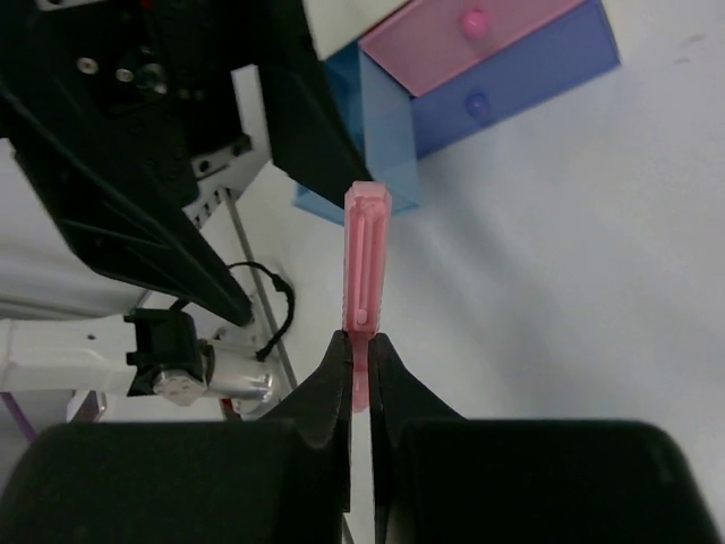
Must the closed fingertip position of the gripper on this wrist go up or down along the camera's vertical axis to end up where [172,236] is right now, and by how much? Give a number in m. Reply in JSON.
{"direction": "up", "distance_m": 0.035}

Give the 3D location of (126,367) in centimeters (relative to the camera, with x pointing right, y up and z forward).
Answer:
(-22.5, -8.3, 40.7)

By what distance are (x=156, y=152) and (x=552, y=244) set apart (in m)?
0.295

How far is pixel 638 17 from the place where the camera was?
1.181 ft

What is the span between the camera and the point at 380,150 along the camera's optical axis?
1.061 feet

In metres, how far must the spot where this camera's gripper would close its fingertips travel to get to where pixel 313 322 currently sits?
0.377

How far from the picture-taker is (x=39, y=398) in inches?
36.02

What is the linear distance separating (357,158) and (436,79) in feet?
0.704

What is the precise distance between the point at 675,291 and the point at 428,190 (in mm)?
237

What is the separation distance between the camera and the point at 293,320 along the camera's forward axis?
1.781 ft

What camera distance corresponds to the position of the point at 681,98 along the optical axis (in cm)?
32.5

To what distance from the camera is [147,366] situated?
0.418 m

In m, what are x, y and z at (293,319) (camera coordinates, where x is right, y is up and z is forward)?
(-0.093, -0.050, 0.543)

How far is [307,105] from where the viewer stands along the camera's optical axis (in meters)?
0.189

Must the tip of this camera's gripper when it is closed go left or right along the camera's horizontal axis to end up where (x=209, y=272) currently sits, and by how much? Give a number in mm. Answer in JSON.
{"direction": "left", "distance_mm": 52}

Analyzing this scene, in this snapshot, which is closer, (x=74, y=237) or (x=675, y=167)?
(x=74, y=237)

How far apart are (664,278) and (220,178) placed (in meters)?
0.660

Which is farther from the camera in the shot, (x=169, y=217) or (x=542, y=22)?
(x=542, y=22)

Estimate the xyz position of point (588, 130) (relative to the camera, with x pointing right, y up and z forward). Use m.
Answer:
(0.179, 0.121, 0.364)

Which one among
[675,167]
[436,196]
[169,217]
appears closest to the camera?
[169,217]

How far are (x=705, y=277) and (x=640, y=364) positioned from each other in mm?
70

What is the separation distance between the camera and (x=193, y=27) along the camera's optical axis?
0.176 metres

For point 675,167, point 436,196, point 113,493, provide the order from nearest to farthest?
1. point 113,493
2. point 675,167
3. point 436,196

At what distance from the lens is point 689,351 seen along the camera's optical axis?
285mm

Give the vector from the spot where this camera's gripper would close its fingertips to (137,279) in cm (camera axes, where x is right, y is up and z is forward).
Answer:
(-8.8, 2.1, 2.3)

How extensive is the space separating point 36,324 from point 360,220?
0.393 meters
